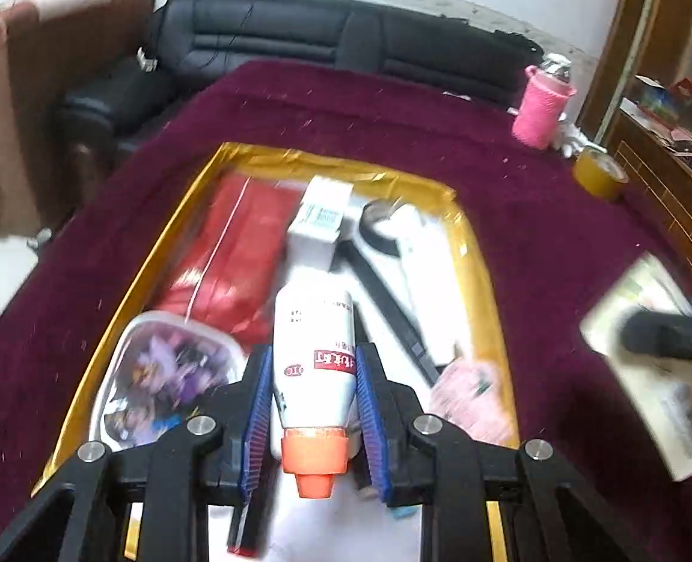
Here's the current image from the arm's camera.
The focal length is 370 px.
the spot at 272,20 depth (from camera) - 1184 mm.
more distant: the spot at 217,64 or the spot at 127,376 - The spot at 217,64.
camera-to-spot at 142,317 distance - 174 mm.
